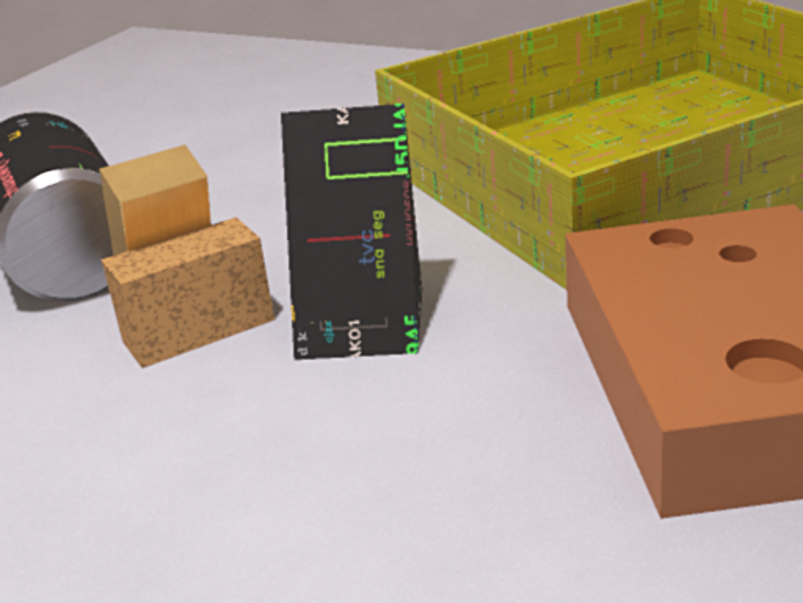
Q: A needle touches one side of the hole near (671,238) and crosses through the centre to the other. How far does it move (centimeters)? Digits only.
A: 2.0
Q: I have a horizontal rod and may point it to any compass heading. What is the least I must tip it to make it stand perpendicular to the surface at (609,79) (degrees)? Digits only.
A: 0
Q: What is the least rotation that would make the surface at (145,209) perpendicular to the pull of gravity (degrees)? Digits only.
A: 73
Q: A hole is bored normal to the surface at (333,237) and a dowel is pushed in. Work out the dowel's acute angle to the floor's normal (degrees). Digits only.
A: 59
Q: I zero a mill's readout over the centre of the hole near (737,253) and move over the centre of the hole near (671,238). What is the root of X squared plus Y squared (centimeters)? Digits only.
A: 3.2
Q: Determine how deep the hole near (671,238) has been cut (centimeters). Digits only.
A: 0.8
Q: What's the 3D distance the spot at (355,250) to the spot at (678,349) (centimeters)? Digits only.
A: 16.5
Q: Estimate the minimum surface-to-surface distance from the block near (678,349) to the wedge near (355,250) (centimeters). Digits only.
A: 7.2
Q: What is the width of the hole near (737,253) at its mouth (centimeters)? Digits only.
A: 1.6
